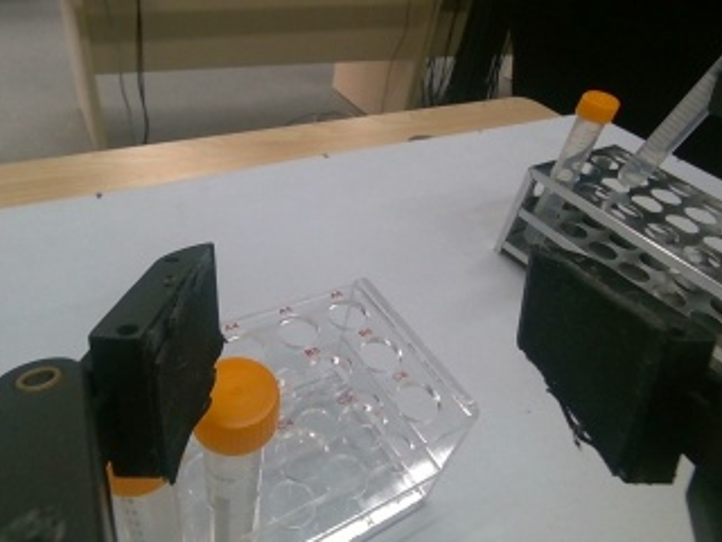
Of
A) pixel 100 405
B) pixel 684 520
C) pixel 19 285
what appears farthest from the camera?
pixel 19 285

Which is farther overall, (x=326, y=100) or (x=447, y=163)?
(x=326, y=100)

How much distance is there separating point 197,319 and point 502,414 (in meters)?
0.226

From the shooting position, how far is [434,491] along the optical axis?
232 mm

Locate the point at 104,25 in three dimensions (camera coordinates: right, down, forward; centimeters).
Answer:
(-69.6, -66.6, 126.9)

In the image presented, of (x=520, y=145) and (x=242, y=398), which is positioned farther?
(x=520, y=145)

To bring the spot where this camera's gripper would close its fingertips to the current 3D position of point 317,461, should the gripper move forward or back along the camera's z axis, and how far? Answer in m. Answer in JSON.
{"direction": "forward", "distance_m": 0.048}

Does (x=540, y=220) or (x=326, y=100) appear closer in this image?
(x=540, y=220)

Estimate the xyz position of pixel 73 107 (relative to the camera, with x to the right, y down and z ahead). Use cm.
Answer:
(-117.2, -66.7, 189.3)

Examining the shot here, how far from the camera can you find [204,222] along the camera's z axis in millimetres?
351

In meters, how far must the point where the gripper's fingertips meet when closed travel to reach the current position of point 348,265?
0.232

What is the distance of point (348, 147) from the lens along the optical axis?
0.519 meters

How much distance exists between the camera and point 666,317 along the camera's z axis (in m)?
0.074

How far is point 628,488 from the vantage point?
25.2 centimetres

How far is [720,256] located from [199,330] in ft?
1.005

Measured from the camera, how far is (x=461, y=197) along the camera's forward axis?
17.28 inches

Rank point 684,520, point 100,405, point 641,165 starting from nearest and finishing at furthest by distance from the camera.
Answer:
point 100,405
point 684,520
point 641,165

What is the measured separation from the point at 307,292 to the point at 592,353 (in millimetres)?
243

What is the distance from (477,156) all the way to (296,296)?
283 millimetres

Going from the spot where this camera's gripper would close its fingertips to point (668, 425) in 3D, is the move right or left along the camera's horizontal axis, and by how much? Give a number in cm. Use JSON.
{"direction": "right", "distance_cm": 4.4}

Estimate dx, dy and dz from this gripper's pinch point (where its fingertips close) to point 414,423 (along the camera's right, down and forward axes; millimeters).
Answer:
(18, 52, 65)

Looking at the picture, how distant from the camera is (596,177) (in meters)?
0.345

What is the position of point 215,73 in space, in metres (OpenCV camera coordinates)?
(-0.706, -0.955, 2.313)

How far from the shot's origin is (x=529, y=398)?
284 mm

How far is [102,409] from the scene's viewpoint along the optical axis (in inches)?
2.57

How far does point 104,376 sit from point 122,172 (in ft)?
1.322

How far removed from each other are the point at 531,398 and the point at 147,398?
0.256 metres
